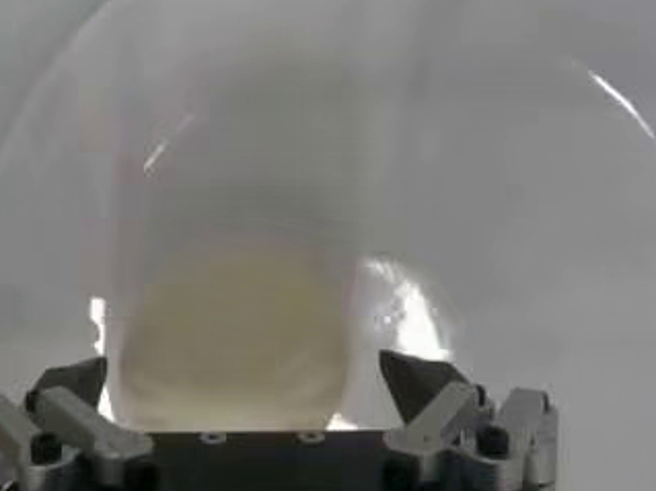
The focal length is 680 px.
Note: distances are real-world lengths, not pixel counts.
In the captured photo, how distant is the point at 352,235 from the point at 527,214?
6.3cm

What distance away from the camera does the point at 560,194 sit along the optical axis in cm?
25.7

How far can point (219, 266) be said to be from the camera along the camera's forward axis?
240 millimetres

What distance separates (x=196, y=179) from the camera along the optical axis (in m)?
0.234

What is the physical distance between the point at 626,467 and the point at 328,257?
0.135 meters

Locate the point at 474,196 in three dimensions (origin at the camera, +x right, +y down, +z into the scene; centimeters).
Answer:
(5.1, -1.8, 25.2)

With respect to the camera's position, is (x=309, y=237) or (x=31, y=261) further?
(x=309, y=237)

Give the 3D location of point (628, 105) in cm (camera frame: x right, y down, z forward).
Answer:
(10.3, -4.9, 25.3)

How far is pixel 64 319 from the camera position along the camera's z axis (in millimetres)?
228

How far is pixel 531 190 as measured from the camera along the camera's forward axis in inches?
10.03

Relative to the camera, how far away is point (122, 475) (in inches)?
5.72

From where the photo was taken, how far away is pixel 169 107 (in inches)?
8.87

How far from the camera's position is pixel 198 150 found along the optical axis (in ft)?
0.763

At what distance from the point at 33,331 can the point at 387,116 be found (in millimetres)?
145

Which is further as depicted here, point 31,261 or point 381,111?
point 381,111

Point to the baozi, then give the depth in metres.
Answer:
[237,327], 0.242 metres
